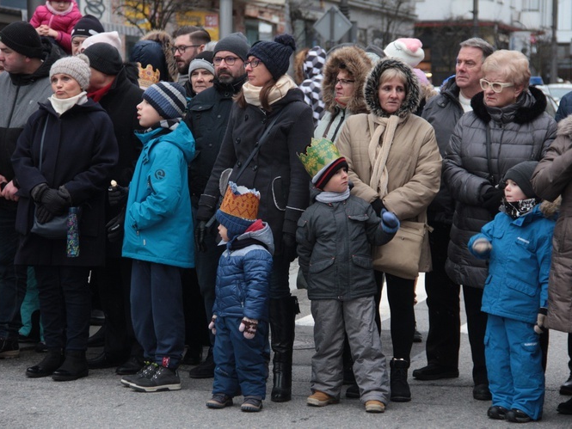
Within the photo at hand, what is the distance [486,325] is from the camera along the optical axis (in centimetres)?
1266

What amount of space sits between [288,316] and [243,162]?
102cm

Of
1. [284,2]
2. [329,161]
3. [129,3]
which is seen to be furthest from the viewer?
[284,2]

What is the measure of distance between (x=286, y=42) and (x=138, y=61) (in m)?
4.04

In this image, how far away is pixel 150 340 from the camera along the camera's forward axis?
1329 centimetres

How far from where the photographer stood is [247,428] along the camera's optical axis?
37.1 feet

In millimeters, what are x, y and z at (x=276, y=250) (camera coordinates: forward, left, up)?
(12523, 58, -221)

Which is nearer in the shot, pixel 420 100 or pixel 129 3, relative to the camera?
pixel 420 100

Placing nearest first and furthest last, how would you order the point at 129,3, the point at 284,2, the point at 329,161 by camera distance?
the point at 329,161 < the point at 129,3 < the point at 284,2

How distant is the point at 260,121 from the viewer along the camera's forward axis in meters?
12.9

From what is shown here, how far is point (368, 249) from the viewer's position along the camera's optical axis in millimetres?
12172

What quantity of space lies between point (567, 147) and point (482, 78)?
1384mm

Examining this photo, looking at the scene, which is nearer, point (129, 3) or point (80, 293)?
point (80, 293)

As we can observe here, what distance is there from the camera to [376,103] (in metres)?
12.8

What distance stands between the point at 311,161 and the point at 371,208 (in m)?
0.47

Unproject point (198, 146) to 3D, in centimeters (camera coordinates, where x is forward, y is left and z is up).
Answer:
(1405, 60, 47)

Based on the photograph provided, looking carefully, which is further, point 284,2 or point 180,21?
point 284,2

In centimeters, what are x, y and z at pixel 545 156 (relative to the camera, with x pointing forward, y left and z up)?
(1154, -146, 32)

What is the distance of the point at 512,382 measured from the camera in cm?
1172

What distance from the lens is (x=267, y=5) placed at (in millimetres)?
70250

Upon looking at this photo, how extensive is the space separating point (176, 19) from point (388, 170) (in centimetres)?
4284

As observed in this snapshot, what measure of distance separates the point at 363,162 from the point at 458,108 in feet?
5.10

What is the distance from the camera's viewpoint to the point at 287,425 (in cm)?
1140
